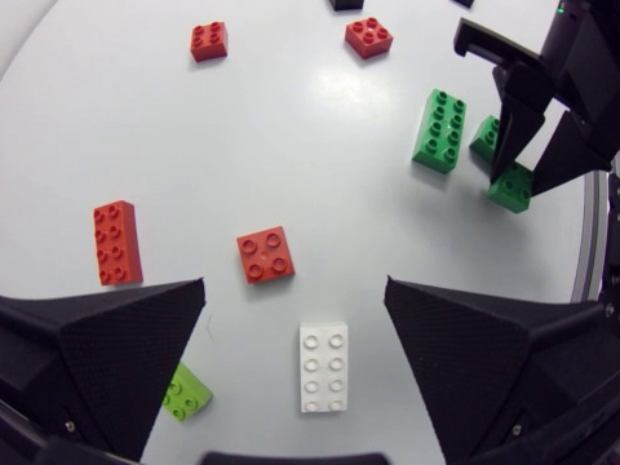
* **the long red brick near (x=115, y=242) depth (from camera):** 186 millimetres
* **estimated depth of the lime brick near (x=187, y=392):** 174 millimetres
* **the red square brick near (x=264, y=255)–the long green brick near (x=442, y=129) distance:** 161 millimetres
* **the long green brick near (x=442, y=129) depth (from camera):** 199 millimetres
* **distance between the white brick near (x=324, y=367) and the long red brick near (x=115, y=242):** 175 millimetres
